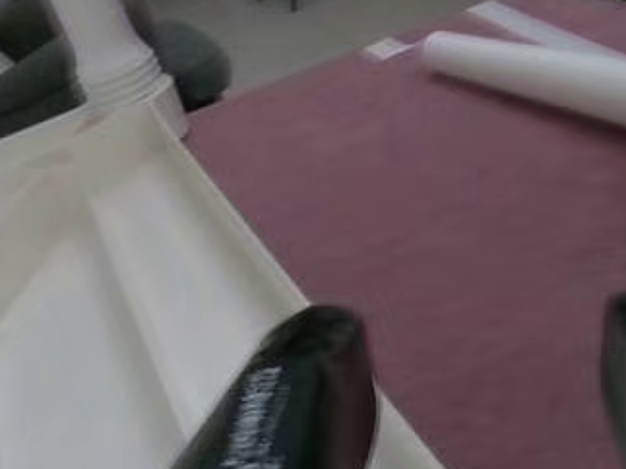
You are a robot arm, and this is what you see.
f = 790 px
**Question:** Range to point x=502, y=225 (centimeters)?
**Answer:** 35.0 cm.

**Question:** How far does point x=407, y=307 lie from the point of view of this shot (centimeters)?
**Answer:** Approximately 32.3 cm.

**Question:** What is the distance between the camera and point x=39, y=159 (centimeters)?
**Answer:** 47.9 cm from the camera.

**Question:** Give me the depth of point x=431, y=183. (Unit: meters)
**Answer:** Looks like 0.404 m.

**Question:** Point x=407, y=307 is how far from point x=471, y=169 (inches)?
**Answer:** 4.3 in

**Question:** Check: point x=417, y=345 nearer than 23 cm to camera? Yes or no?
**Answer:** no

